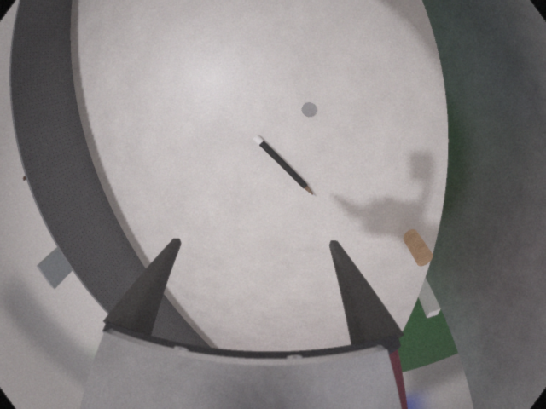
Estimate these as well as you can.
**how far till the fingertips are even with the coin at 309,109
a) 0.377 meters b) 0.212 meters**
b

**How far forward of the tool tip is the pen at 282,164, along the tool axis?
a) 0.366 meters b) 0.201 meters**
b

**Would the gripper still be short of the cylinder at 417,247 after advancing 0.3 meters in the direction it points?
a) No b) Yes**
a

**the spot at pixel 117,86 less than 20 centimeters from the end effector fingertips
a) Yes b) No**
b

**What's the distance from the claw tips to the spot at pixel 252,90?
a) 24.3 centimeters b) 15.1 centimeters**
a

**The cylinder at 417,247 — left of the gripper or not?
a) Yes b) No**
b

